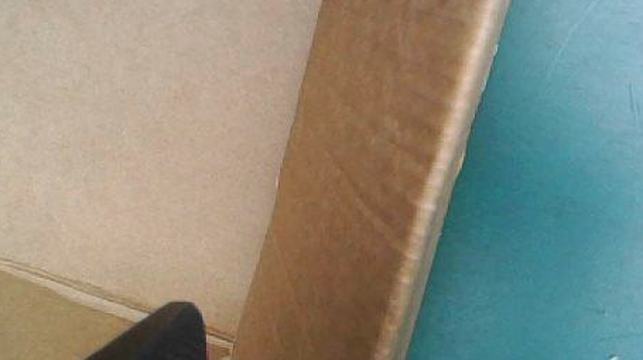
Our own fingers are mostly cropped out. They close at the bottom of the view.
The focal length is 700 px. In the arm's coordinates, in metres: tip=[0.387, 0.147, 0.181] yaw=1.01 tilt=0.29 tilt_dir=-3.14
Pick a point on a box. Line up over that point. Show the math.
Box: at (218, 52)
Spot straight below the gripper: (472, 237)
Error right in the picture ≈ -0.081 m
Error up in the picture ≈ 0.055 m
Picture right, in the arm's axes = (cos(yaw), sin(yaw)) = (cos(1.01), sin(1.01)) = (0.532, 0.847)
Picture up, in the arm's axes = (-sin(yaw), cos(yaw)) = (-0.847, 0.532)
Move = error right · picture right + error up · picture up = -0.081 · (0.532, 0.847) + 0.055 · (-0.847, 0.532) = (-0.090, -0.039) m
Goal = tip + move = (0.387, 0.147) + (-0.090, -0.039) = (0.297, 0.108) m
Distance to move = √((-0.090)² + (-0.039)²) = 0.098 m
Lined up already (within 0.02 m)? 0.098 ≥ 0.02, so no
